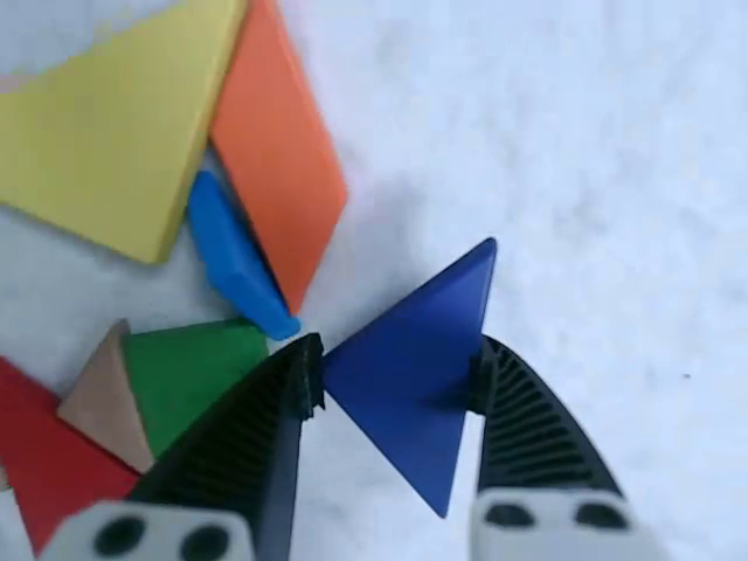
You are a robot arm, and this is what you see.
how long is the thing, the blue triangle @ column 237, row 274
In centimeters, please. Leave out the unit. -> 4.3
How far is the yellow triangle @ column 105, row 133 located from the blue triangle @ column 237, row 274 in centimeters? Leave out the unit. -> 4.5
